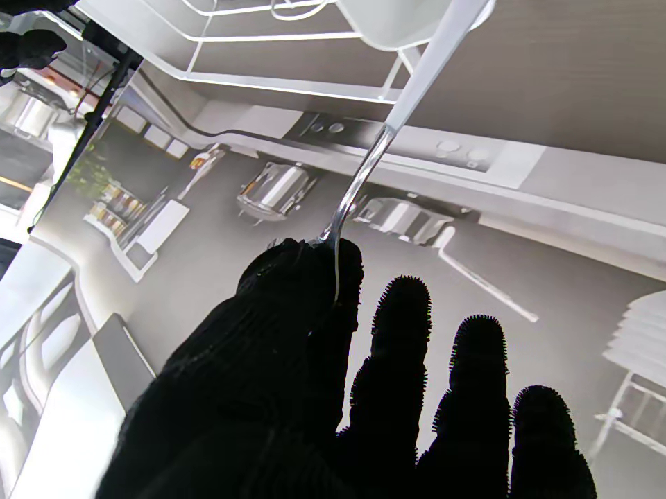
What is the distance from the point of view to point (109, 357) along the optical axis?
0.549 metres

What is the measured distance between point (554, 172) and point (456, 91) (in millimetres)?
121

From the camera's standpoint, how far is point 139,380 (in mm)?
484

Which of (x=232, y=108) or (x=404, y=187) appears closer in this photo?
(x=404, y=187)

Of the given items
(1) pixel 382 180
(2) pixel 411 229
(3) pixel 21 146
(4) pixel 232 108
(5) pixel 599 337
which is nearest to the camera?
(5) pixel 599 337

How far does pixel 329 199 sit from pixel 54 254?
0.775 metres

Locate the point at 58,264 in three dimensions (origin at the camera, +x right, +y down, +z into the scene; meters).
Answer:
(-0.628, 0.035, 0.912)

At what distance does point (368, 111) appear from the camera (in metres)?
0.523

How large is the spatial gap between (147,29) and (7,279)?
76.9cm

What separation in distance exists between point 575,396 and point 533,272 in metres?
0.101

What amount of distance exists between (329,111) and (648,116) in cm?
43.3

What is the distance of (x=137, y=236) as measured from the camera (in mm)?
729

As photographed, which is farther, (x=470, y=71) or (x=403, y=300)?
(x=470, y=71)

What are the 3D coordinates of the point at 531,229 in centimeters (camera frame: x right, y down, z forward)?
(17.6, -1.8, 32.4)

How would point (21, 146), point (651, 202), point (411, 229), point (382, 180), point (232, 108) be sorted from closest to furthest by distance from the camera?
point (651, 202)
point (411, 229)
point (382, 180)
point (232, 108)
point (21, 146)

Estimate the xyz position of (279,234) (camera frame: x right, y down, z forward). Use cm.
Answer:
(-6.7, -1.9, 50.0)

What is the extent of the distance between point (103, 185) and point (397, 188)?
0.808 meters

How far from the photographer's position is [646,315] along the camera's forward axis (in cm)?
24.4

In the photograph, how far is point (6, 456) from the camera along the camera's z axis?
63.9cm

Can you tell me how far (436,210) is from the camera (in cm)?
38.9

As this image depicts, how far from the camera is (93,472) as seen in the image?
18.62 inches

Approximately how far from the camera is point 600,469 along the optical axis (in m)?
0.219

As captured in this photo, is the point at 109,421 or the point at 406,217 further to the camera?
the point at 109,421
